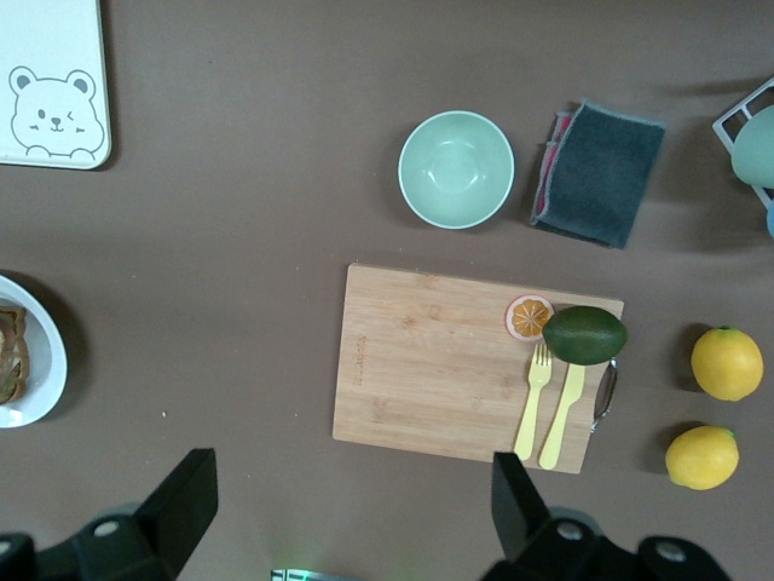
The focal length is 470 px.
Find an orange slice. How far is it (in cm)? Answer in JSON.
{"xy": [530, 311], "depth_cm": 55.5}
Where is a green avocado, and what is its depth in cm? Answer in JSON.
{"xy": [584, 335], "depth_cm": 50.0}
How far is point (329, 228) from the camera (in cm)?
56.9
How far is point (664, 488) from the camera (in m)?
0.62
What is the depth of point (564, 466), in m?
0.61
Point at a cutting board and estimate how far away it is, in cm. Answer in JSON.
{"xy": [431, 381], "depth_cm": 59.1}
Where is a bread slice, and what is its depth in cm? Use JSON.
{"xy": [15, 360], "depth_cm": 62.0}
